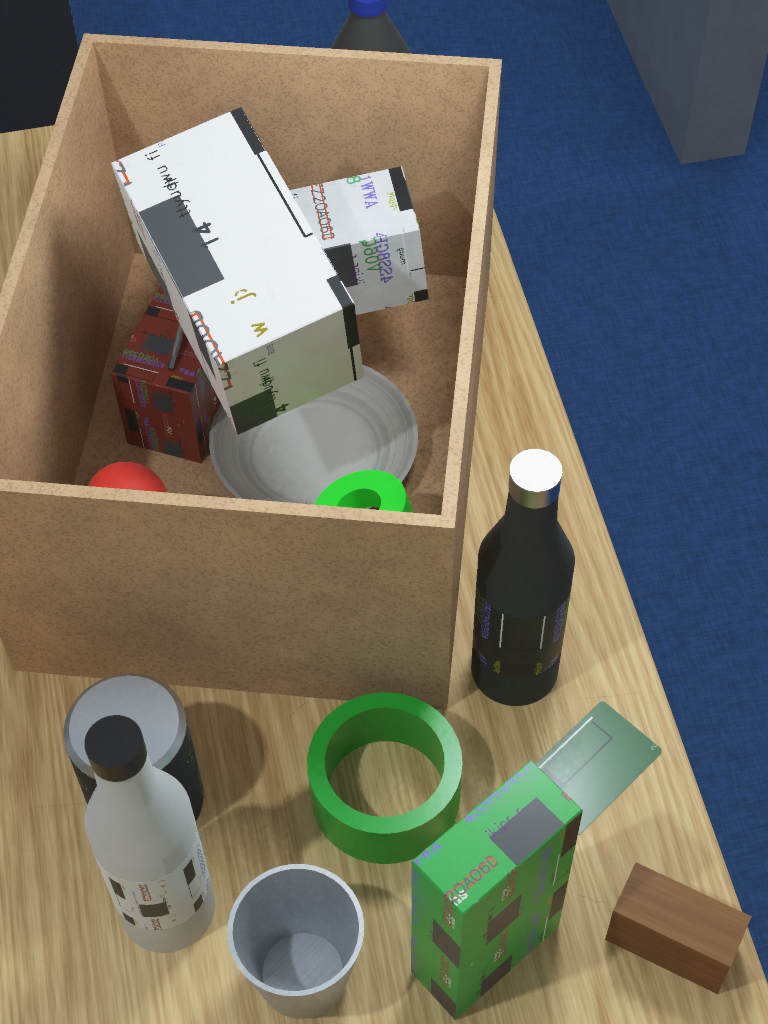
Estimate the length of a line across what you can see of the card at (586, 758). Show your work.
True span ≈ 5.3 cm
Edge pixels: (564, 736), (620, 792)
Span in pixels = √((620 - 564)² + (792 - 736)²) = 79 px
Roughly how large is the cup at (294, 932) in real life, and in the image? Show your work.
True span ≈ 8.1 cm
Edge pixels: (267, 1002), (320, 868)
Span in pixels = √((320 - 267)² + (1002 - 868)²) = 144 px
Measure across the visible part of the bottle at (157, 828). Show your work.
True span ≈ 5.8 cm
Edge pixels: (92, 847), (194, 819)
Span in pixels = √((194 - 92)² + (847 - 819)²) = 106 px
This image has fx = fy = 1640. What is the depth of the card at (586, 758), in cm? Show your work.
Depth = focal length · true span / span in pixels = 1640 · 5.3 / 79 = 110.0 cm
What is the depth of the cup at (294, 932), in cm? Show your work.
Depth = focal length · true span / span in pixels = 1640 · 8.1 / 144 = 92.2 cm
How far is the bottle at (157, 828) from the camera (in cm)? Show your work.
Depth = focal length · true span / span in pixels = 1640 · 5.8 / 106 = 89.7 cm
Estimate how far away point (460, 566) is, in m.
1.16
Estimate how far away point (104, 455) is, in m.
1.23
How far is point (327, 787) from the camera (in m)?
1.03
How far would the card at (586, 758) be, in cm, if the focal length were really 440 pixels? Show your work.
Depth = focal length · true span / span in pixels = 440 · 5.3 / 79 = 29.5 cm
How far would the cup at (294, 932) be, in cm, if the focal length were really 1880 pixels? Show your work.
Depth = focal length · true span / span in pixels = 1880 · 8.1 / 144 = 105.8 cm
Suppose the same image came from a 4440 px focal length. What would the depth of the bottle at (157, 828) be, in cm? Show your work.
Depth = focal length · true span / span in pixels = 4440 · 5.8 / 106 = 242.9 cm
